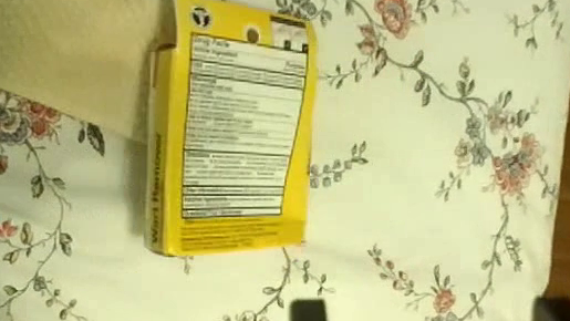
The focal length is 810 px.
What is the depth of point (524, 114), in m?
0.49
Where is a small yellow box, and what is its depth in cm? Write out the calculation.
Location: (236, 71)
Endpoints: (222, 252), (239, 4)
Apparent size = √((239 − 222)² + (252 − 4)²) = 249 px
True size ≈ 11.8 cm
Distance = focal length × true size ÷ apparent size = 810 × 11.8 ÷ 249 = 38.4 cm
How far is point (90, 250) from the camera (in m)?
0.39
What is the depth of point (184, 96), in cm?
36.7
